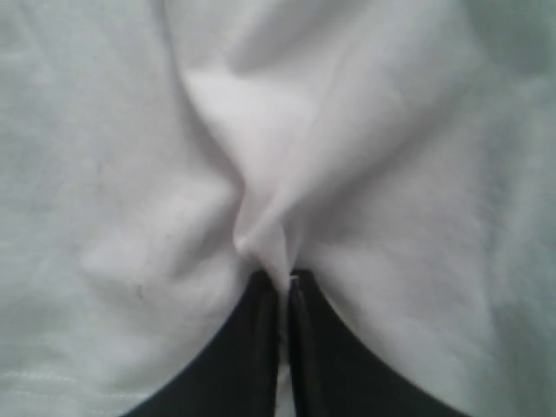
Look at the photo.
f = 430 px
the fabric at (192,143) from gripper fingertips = 5.1 centimetres.
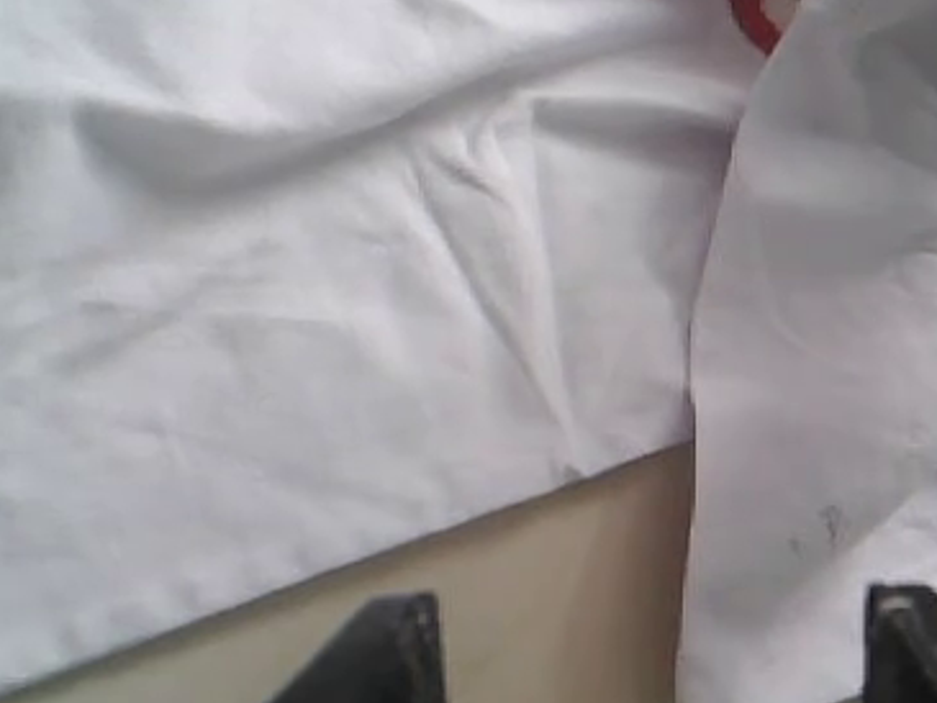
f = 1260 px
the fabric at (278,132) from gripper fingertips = 20.9 centimetres.
